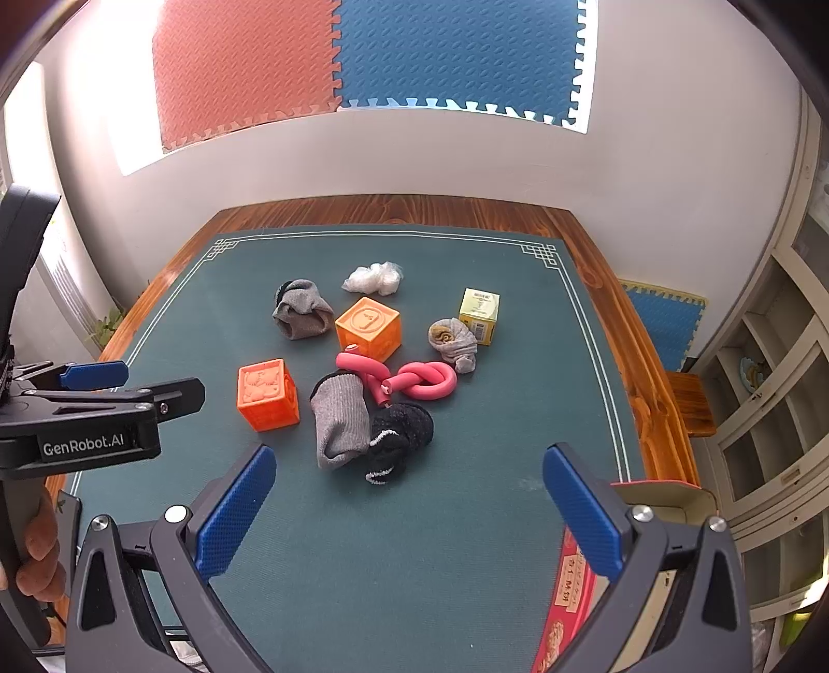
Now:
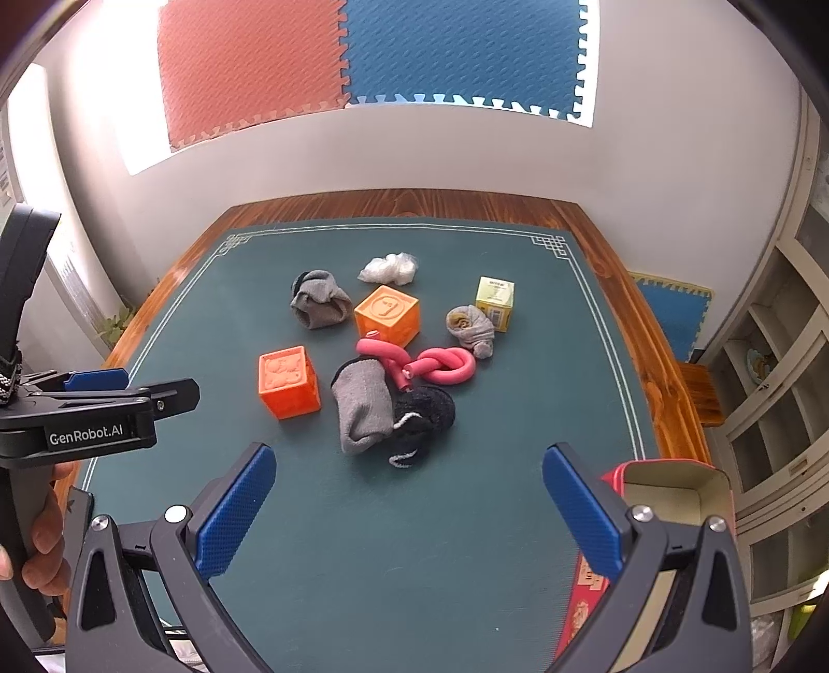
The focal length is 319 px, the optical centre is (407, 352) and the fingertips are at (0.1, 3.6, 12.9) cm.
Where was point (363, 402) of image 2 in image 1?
[339, 419]
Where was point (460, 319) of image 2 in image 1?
[442, 333]
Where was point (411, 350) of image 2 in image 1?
[391, 364]
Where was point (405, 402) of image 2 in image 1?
[382, 419]
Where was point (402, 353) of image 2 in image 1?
[381, 368]
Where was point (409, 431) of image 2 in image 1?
[385, 448]
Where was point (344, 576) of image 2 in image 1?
[321, 589]
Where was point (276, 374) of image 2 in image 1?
[255, 387]
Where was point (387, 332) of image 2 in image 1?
[367, 346]
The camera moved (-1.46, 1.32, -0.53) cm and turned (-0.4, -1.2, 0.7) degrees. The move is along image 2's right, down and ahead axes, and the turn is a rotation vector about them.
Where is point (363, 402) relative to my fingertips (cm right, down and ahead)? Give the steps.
In image 1: (339, 419)
Lens distortion: too large to triangulate
Depth ≈ 27.7 cm
Right of the camera = (x - centre x) · depth / focal length = (363 - 407) · 27.7 / 319 = -3.8 cm
Down from the camera = (y - centre y) · depth / focal length = (402 - 352) · 27.7 / 319 = 4.3 cm
From the fingertips = (right, down, depth) - fingertips = (-3.8, 4.3, 27.7) - (0.1, 3.6, 12.9) = (-3.9, 0.7, 14.8) cm
Between the fingers? no
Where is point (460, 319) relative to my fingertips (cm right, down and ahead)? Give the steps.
In image 1: (442, 333)
Lens distortion: too large to triangulate
Depth ≈ 36.8 cm
Right of the camera = (x - centre x) · depth / focal length = (460 - 407) · 36.8 / 319 = 6.1 cm
Down from the camera = (y - centre y) · depth / focal length = (319 - 352) · 36.8 / 319 = -3.8 cm
From the fingertips = (right, down, depth) - fingertips = (6.1, -3.8, 36.8) - (0.1, 3.6, 12.9) = (6.0, -7.4, 23.9) cm
Between the fingers? no
